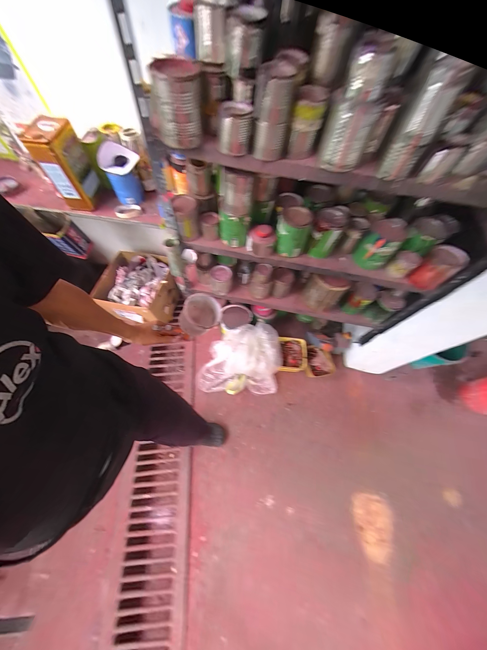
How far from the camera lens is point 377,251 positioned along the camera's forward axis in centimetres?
69.1

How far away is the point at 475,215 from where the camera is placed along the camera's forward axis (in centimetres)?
70.1

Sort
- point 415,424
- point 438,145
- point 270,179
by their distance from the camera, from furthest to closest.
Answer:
point 415,424 → point 270,179 → point 438,145

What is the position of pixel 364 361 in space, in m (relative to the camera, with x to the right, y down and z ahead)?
(0.685, 0.208, 1.194)

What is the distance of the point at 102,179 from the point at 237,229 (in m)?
0.67

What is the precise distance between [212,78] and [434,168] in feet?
1.68

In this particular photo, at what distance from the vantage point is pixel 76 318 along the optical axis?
17.32 inches

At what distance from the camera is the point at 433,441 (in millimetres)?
1165

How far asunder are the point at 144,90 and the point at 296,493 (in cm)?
151.2

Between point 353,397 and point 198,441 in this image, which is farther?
point 353,397

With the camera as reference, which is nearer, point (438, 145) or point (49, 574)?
point (438, 145)

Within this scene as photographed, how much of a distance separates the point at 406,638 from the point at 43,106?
253.2cm

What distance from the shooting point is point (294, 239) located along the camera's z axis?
0.70 meters

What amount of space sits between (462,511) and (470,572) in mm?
221

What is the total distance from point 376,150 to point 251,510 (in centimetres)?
141.4

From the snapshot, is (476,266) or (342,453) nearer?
(476,266)

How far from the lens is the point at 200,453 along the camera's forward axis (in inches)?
42.48

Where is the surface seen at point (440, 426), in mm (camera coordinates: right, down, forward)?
(1117, 575, 1201)

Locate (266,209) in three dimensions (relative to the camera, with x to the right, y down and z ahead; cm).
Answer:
(7.7, -38.6, 70.7)

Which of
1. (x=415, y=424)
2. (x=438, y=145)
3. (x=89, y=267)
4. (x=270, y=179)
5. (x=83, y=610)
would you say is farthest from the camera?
(x=89, y=267)

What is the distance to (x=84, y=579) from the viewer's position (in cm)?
89.0

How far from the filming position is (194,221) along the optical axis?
29.03 inches

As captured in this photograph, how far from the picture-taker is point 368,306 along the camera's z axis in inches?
37.78
